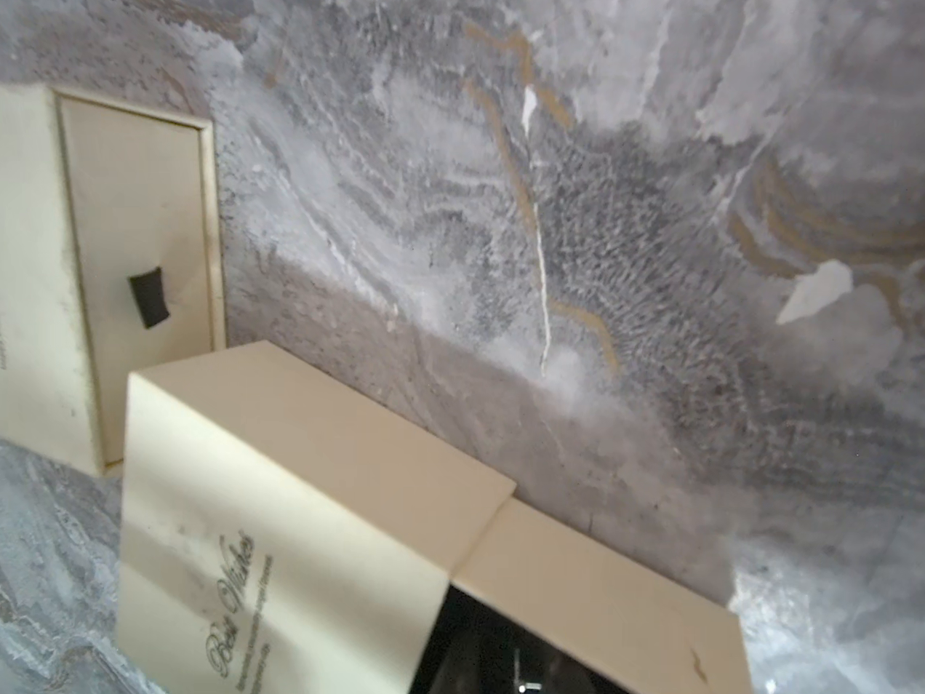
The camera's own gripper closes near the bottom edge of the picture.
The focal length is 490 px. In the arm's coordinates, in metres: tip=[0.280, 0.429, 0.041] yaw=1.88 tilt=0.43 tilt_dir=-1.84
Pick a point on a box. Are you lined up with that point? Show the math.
Box: pixel (36, 192)
Spot straight below the gripper: (557, 581)
Offset right in the image ≈ -0.102 m
Offset up in the image ≈ 0.082 m
Image right, in the arm's axes = (cos(yaw), sin(yaw)) = (cos(1.88), sin(1.88)) = (-0.304, 0.953)
Image up, in the arm's axes = (-sin(yaw), cos(yaw)) = (-0.953, -0.304)
Move = offset right · image right + offset up · image up = -0.102 · (-0.304, 0.953) + 0.082 · (-0.953, -0.304) = (-0.047, -0.122) m
Goal = tip + move = (0.280, 0.429) + (-0.047, -0.122) = (0.233, 0.307) m
Distance to move = √((-0.047)² + (-0.122)²) = 0.131 m
Lined up (within 0.02 m)? 0.131 ≥ 0.02, so no
